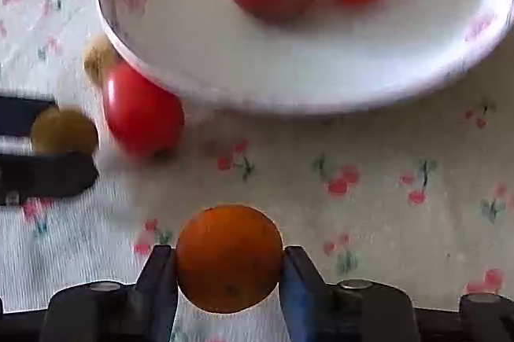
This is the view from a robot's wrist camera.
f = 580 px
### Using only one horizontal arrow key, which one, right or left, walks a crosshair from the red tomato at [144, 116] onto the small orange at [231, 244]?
right

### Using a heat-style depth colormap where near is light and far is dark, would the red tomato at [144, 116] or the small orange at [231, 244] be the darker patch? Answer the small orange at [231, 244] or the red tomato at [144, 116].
the red tomato

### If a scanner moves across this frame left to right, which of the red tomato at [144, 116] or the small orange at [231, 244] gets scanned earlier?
the red tomato

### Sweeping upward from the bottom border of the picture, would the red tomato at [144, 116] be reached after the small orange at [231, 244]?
yes

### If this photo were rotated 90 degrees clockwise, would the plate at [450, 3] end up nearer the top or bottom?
bottom

